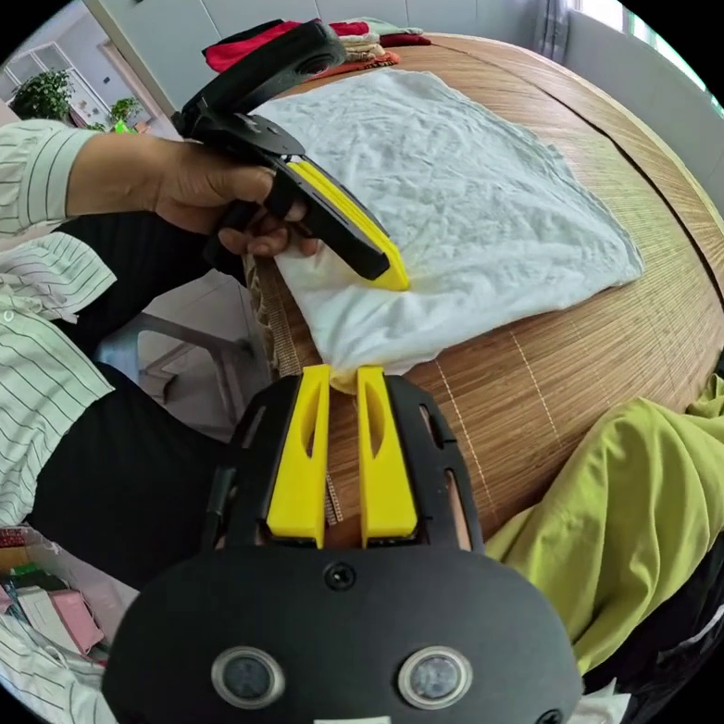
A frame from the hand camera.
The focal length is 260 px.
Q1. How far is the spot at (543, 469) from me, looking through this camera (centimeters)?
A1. Approximately 15.9 centimeters.

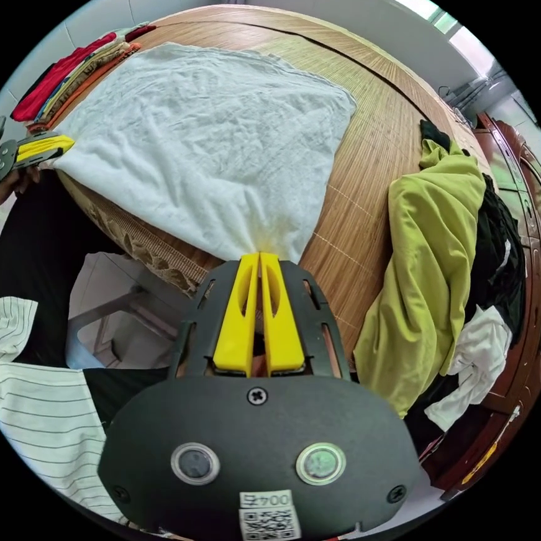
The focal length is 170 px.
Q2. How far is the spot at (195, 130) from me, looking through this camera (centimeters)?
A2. Approximately 15.6 centimeters.

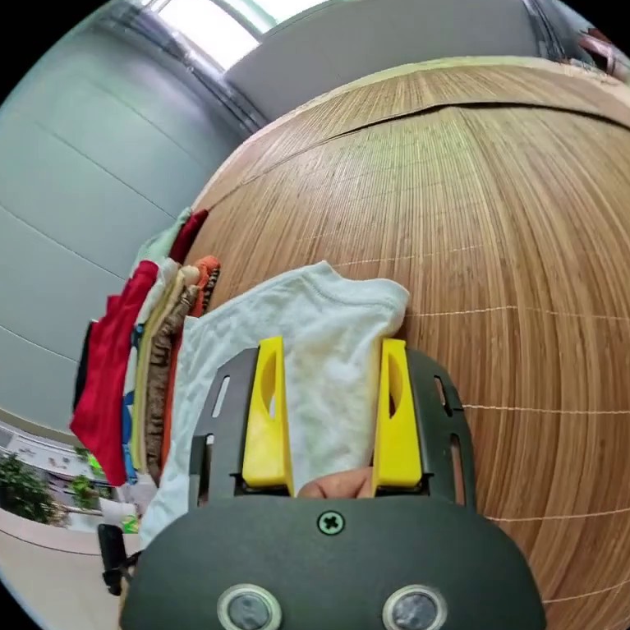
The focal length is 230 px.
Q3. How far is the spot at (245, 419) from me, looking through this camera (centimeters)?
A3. Approximately 7.2 centimeters.

